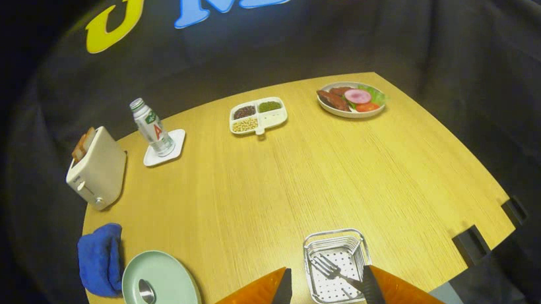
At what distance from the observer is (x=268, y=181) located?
17.37 inches

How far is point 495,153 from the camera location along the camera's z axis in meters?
0.397

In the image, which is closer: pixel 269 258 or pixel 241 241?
pixel 269 258

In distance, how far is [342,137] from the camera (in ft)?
1.675

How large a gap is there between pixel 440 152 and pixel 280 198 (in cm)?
40.0

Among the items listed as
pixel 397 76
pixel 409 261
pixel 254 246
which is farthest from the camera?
pixel 397 76

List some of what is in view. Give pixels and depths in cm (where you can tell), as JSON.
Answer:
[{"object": "pale green round plate", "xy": [162, 282], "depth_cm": 29.3}, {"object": "wire cutlery holder", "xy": [334, 266]}]

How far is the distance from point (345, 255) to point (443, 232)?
0.182 m

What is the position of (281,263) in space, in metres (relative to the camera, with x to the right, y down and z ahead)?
(0.008, 0.193, 0.290)

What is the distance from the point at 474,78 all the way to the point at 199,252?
0.933 m

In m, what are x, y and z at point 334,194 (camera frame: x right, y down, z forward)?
(0.117, 0.088, 0.377)

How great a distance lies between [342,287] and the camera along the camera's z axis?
23.1 centimetres

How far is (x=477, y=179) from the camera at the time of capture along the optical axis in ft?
1.027

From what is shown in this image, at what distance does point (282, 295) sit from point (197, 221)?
0.343m

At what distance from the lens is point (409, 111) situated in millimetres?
566

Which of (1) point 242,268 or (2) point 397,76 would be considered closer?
(1) point 242,268

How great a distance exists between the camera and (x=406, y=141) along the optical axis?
18.09 inches

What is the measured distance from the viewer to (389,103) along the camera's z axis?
61.3 cm
